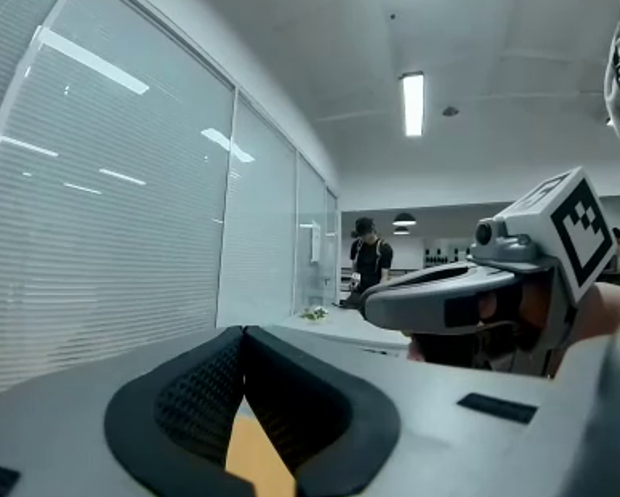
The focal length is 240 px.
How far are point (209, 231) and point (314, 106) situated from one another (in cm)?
287.9

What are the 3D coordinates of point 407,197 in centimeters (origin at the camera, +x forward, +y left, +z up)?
(430.9, -175.8, 85.3)

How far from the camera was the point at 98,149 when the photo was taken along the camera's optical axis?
0.617m

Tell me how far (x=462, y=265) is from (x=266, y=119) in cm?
205.0

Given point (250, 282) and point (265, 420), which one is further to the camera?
point (250, 282)

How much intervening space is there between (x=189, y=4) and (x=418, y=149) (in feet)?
14.150

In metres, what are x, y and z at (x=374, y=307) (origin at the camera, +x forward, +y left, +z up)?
(0.171, -0.044, -0.040)

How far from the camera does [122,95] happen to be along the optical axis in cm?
67.0

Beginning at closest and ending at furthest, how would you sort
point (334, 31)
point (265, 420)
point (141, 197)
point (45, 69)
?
point (265, 420) < point (45, 69) < point (141, 197) < point (334, 31)

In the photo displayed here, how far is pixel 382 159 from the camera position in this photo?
14.473 ft

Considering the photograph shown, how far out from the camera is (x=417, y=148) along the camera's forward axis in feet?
14.015

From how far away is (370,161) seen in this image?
4462 mm

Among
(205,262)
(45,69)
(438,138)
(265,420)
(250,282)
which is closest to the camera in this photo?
(265,420)

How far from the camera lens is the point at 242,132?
1.542 m

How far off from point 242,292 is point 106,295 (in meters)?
0.945

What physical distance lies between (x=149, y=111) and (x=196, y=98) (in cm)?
37.1

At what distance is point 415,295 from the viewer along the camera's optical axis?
0.531 feet

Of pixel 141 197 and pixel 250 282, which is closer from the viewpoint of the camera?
pixel 141 197

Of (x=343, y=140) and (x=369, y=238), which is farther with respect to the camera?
(x=343, y=140)

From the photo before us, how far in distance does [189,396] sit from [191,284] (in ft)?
3.977

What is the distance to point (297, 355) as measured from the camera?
0.287 ft

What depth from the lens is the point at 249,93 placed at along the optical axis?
5.138 feet

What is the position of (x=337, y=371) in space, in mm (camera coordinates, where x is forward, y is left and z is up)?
(77, -10, -39)
